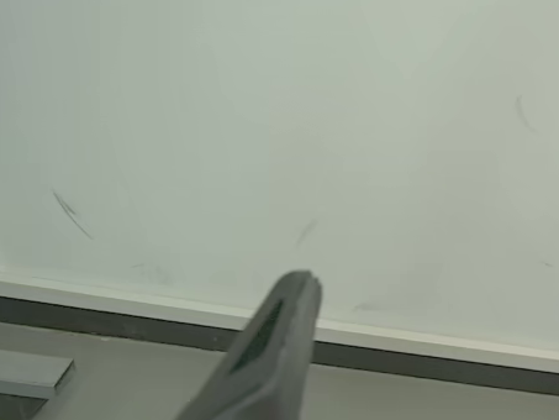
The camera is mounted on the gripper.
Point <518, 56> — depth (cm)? 54.5
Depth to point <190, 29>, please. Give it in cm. 61.5
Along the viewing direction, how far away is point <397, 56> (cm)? 57.5
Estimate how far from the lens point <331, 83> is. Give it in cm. 60.6
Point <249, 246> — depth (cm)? 72.2
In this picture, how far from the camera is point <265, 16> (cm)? 59.0
